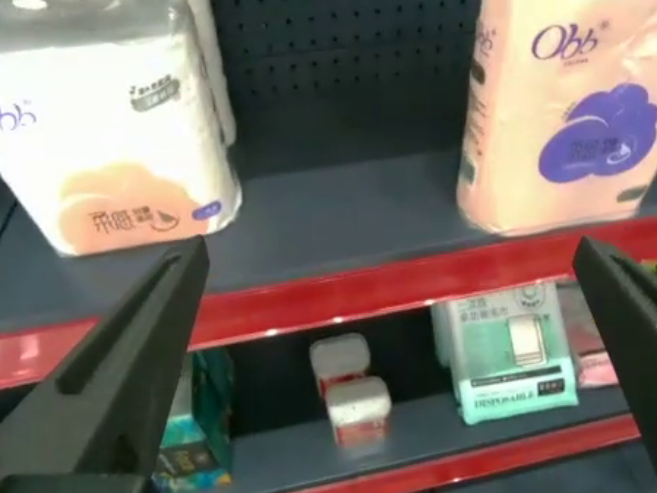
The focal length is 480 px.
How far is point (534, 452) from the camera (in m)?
0.69
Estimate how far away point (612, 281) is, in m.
0.11
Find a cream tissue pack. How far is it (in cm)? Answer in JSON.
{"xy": [70, 78], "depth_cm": 29.8}
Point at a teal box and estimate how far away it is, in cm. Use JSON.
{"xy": [193, 458], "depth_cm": 57.4}
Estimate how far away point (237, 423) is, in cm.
69.7
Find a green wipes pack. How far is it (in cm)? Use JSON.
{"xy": [502, 345], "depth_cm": 70.4}
